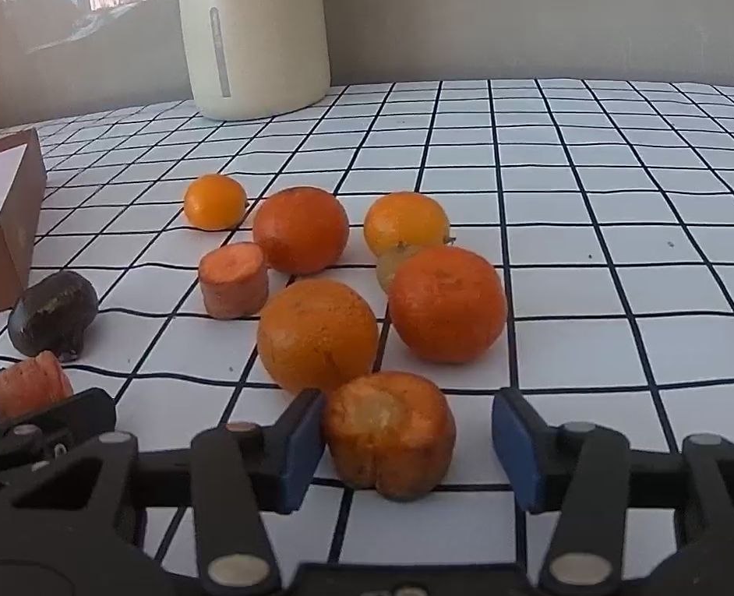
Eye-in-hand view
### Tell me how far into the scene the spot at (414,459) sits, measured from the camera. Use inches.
5.7 in, roughly.

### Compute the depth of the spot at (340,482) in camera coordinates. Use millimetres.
Maybe 161 mm.

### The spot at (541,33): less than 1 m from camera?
yep

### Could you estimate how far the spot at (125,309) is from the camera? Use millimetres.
Estimated at 251 mm.

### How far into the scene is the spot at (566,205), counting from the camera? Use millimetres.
The camera is 295 mm from the spot at (566,205).

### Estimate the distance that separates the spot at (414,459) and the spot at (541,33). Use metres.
That's roughly 0.514 m.

